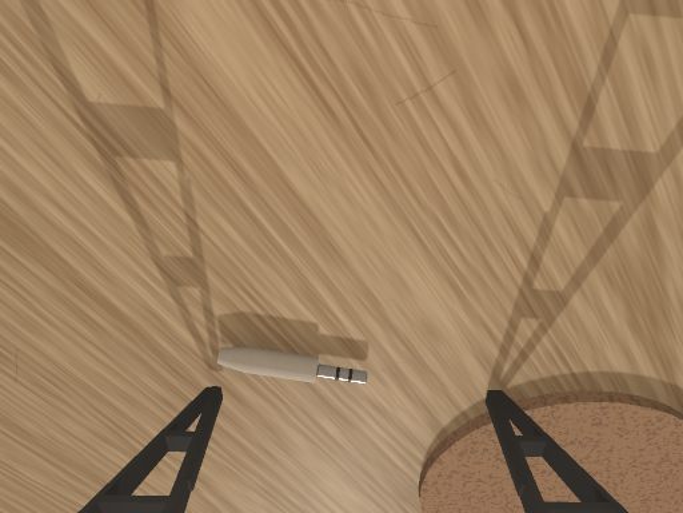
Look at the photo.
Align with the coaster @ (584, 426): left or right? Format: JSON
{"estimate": "right"}
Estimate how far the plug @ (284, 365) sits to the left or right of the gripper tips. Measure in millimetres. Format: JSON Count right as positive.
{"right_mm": -19}
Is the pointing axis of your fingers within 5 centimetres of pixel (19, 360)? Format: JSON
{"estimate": false}
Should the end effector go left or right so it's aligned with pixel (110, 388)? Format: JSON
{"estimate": "left"}
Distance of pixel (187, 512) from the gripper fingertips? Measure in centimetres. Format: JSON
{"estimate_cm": 9.5}
